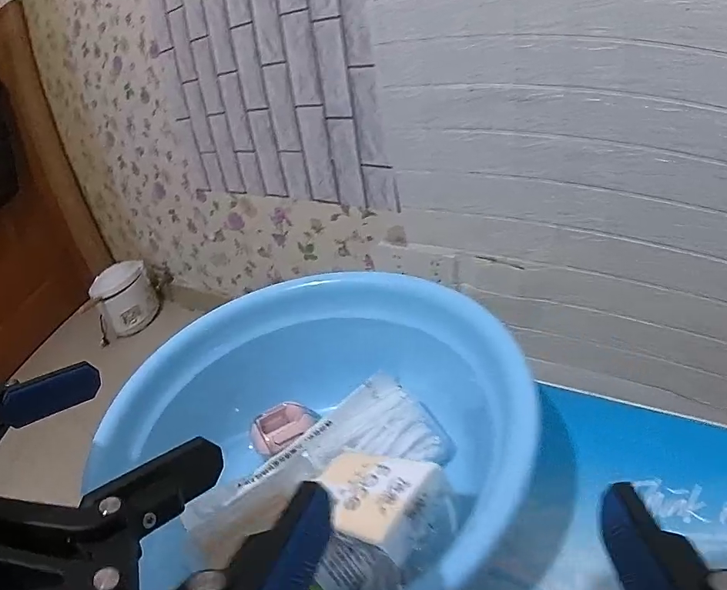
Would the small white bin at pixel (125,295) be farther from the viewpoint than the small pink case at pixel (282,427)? yes
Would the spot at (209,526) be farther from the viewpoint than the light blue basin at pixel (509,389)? yes
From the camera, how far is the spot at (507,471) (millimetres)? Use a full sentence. The depth of the spot at (507,471) is 168 millimetres.
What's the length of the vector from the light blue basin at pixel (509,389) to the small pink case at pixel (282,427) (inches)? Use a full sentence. The Euclidean distance from the light blue basin at pixel (509,389) to the small pink case at pixel (282,427) measures 6.4 inches.
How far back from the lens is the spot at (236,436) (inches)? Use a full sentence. From the viewpoint of this photo, the spot at (236,436) is 12.5 inches away.
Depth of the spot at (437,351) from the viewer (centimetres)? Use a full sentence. The estimated depth of the spot at (437,351) from the camera is 27.3 centimetres.
